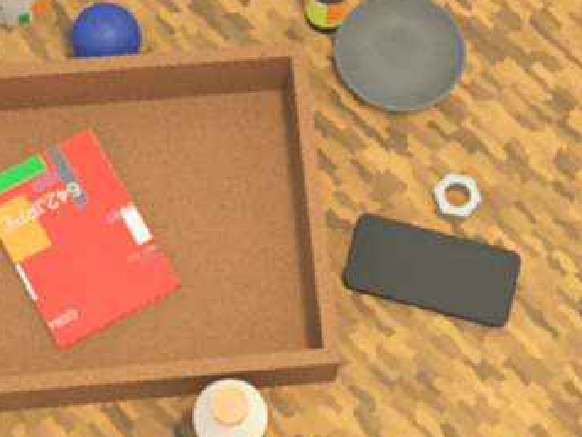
Query: What distance is there between the nut located at (463, 188) and the book located at (76, 238) (m)? Tell me briefly.
Result: Just about 0.36 meters.
Query: how far away is the spot at pixel (64, 275) from the phone located at (432, 270)
In m, please. Tell me briefly.
Result: About 0.33 meters.
Query: Say how far the spot at pixel (16, 358) is from the spot at pixel (166, 383). In m, please. Answer in a sentence.
Result: That's roughly 0.15 meters.
Query: Tell me the distance between the camera and the nut located at (463, 188). In m, please. Answer in a sentence.
Result: It's roughly 1.27 meters from the lens.
